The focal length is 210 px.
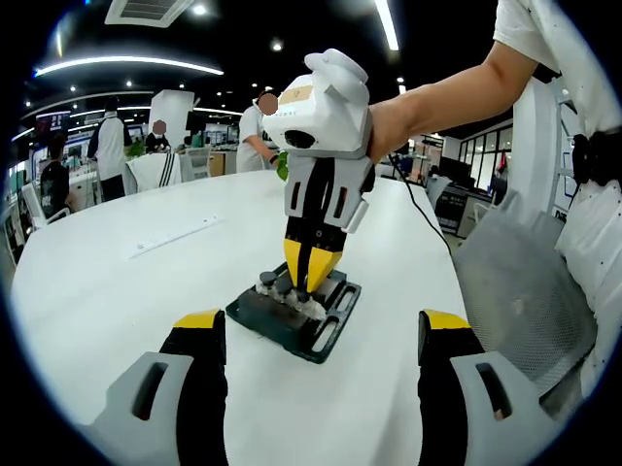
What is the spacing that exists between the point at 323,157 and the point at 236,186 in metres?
0.84

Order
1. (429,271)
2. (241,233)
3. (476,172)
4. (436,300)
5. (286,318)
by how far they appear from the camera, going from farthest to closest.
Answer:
(476,172), (241,233), (429,271), (436,300), (286,318)

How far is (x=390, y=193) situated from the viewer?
1.15m

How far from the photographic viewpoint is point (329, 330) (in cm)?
22.8

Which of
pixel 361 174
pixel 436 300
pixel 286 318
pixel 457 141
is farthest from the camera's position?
pixel 457 141

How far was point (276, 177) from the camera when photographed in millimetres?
1255

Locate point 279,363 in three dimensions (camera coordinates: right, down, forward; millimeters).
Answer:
(-40, 144, 177)

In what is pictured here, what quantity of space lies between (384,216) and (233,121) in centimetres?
648.7

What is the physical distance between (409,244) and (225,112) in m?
6.54

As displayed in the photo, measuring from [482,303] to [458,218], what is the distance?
293.9cm

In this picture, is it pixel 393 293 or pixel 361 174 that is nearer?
pixel 361 174

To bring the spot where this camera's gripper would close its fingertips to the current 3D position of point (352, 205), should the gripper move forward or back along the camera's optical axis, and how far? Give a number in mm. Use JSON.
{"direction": "forward", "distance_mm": 50}

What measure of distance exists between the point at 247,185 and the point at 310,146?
0.89 metres

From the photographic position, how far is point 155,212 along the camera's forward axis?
1.693 ft

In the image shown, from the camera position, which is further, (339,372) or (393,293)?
(393,293)

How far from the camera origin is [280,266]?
1.115 feet

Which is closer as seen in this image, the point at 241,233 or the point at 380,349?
the point at 380,349

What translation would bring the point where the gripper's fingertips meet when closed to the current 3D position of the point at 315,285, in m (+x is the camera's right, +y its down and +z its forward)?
(-0.006, -0.001, 0.073)

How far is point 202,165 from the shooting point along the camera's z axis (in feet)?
8.87

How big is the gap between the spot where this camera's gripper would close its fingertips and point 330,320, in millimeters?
144

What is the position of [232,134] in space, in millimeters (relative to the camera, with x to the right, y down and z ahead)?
(-2585, -2789, 5447)

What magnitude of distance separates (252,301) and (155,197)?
78.8 cm

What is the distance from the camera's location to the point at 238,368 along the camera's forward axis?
0.16 m

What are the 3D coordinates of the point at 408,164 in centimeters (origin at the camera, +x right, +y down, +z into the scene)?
(209.7, -141.1, 425.5)

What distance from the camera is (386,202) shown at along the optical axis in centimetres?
91.9

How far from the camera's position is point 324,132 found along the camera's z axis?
0.13 metres

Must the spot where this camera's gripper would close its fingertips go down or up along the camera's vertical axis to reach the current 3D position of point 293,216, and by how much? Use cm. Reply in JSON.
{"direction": "up", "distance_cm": 6.7}
